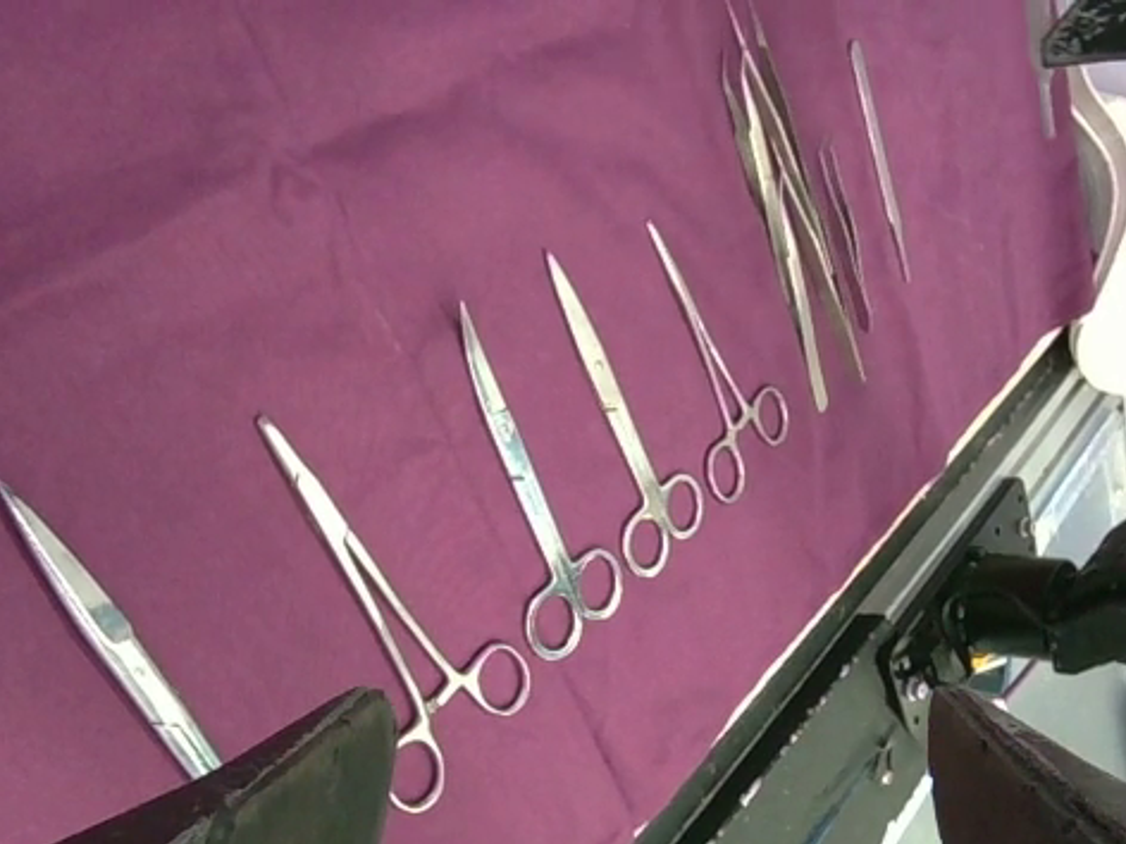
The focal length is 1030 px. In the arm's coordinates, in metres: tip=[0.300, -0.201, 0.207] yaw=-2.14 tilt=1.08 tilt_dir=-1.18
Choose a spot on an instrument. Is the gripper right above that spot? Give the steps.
Instrument: pixel (354, 561)
Going straight down, the gripper lands at: (140, 612)
Gap right in the picture: about 0.066 m
Gap up in the picture: about 0.012 m
Picture right, in the arm's axes = (cos(yaw), sin(yaw)) = (cos(-2.14), sin(-2.14)) = (-0.539, -0.842)
Picture up, in the arm's axes = (-sin(yaw), cos(yaw)) = (0.842, -0.539)
Move = gap right * picture right + gap up * picture up = 0.066 * (-0.539, -0.842) + 0.012 * (0.842, -0.539) = (-0.025, -0.062) m
New position = tip + move = (0.300, -0.201) + (-0.025, -0.062) = (0.275, -0.263) m
Length of the move = sqrt((-0.025)^2 + (-0.062)^2) = 0.067 m
Lined up (within 0.02 m)? 0.067 >= 0.02, so no
